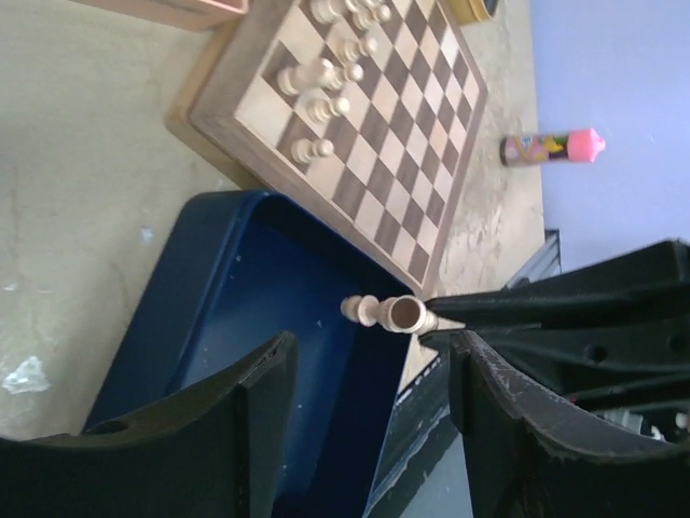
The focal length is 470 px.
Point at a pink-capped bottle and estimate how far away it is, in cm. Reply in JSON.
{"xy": [528, 150], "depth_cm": 63.5}
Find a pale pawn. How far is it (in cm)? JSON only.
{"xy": [309, 150], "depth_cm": 29.9}
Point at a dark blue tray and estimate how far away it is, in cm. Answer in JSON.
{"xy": [258, 272], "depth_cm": 31.0}
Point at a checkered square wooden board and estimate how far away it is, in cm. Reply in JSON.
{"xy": [378, 189], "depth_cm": 38.0}
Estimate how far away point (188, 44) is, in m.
0.26
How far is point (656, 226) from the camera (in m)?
0.80
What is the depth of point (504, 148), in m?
0.65
